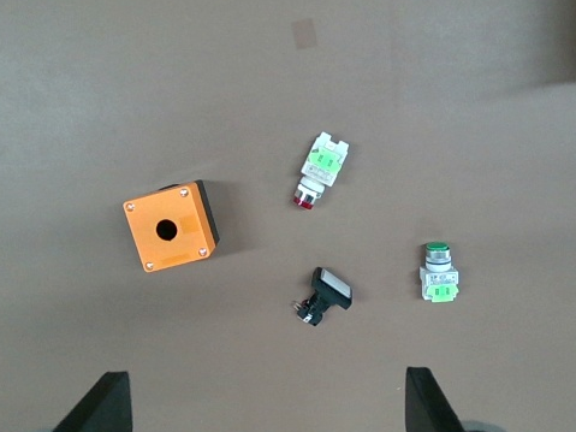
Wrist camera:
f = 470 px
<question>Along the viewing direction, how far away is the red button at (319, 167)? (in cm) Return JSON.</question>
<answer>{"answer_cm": 50.1}</answer>
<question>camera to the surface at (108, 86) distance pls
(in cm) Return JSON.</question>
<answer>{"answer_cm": 51.3}</answer>
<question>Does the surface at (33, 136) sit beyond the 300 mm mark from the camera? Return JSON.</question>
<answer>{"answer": true}</answer>
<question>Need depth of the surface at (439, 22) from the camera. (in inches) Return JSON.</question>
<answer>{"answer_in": 19.4}</answer>
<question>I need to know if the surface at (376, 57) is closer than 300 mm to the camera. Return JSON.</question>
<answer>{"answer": false}</answer>
